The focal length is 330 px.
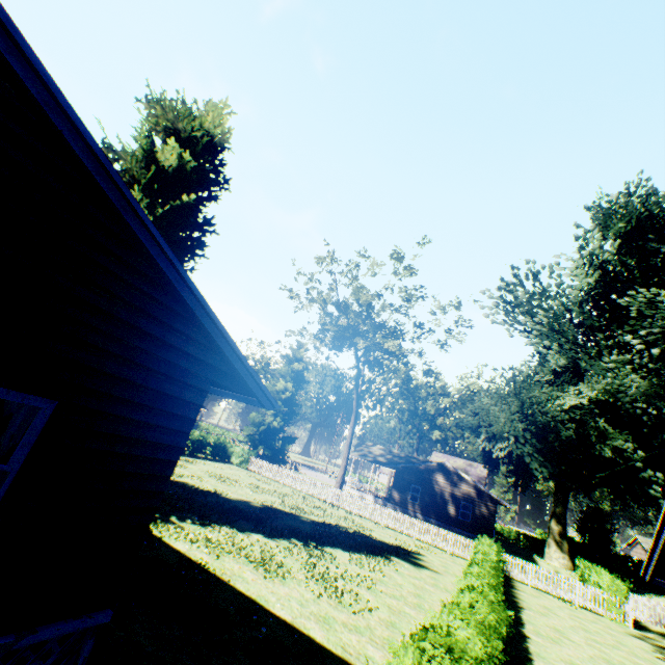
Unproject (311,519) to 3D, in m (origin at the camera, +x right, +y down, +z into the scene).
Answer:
(-1.31, 11.46, 20.44)

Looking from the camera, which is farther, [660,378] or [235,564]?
[660,378]

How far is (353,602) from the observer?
34.2 ft

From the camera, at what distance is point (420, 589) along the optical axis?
13773 millimetres

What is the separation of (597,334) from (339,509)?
22818 millimetres

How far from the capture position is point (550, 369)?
38.6 metres

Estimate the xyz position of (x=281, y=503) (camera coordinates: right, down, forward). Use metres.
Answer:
(-3.41, 11.33, 22.03)

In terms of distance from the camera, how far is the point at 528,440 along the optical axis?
36.4 meters

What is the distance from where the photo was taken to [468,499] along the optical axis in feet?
107

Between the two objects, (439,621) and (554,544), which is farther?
(554,544)

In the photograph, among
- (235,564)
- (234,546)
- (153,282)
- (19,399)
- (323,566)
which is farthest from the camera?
(323,566)

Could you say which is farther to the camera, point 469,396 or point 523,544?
point 523,544

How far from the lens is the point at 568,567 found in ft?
110

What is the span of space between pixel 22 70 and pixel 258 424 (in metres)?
39.8

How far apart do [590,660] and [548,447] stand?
25884 millimetres

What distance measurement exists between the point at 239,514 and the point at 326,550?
4.39m

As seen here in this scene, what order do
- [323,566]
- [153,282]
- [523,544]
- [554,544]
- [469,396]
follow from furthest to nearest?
1. [523,544]
2. [469,396]
3. [554,544]
4. [323,566]
5. [153,282]

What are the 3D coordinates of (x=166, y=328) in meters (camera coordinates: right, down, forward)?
(-2.48, -0.05, 4.97)

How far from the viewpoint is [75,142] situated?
3.33 metres

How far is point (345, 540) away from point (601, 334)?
51.0ft

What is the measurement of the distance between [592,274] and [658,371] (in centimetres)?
450

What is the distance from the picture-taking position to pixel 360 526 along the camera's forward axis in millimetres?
23078

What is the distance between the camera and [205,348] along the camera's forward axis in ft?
18.5
